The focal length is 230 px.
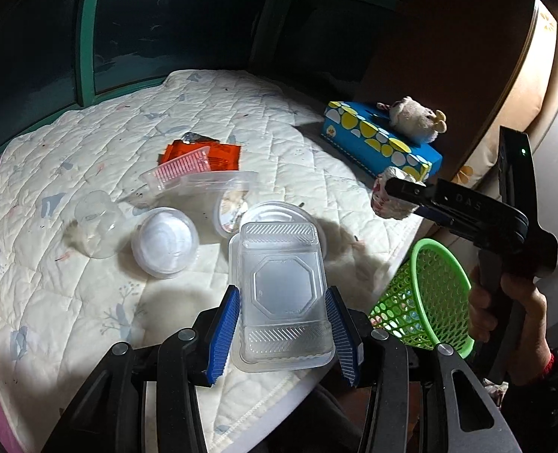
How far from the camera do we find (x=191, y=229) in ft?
0.697

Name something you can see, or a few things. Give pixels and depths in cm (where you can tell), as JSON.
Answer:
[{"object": "quilted mat", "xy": [55, 278]}, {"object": "paper ball", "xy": [386, 203], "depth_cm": 21.5}, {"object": "orange packet", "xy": [220, 154], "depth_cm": 31.7}, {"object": "clear rectangular plastic container", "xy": [283, 290]}, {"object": "white round lid", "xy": [164, 243], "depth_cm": 18.8}, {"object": "green mesh basket", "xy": [420, 297]}]

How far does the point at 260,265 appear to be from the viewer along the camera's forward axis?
0.141 meters

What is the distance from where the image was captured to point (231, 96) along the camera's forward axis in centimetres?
51.5

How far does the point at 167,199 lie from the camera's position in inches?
10.35

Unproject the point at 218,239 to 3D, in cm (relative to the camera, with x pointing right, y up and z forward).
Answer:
(-6.5, -1.3, 24.5)

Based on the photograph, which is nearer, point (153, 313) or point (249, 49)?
point (153, 313)

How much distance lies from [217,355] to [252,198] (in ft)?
0.771

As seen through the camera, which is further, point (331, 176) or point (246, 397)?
point (331, 176)

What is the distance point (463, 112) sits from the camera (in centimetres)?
32.7

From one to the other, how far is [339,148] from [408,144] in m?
0.139

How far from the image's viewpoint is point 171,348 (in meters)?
0.064

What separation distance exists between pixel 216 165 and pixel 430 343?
43.5 centimetres

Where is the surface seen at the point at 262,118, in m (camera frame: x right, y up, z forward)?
(-0.035, 0.233, 0.460)

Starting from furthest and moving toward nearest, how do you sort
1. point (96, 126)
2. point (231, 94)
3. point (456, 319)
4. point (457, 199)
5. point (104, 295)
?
point (231, 94), point (456, 319), point (96, 126), point (104, 295), point (457, 199)

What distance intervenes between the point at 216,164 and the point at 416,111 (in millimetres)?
356

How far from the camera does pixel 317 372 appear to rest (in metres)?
0.181

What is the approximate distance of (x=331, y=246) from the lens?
0.275 m
